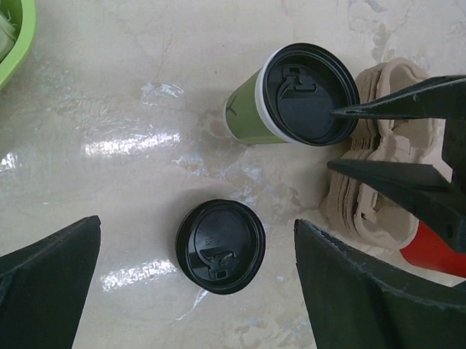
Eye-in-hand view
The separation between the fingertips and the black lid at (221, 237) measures 19.6 centimetres.
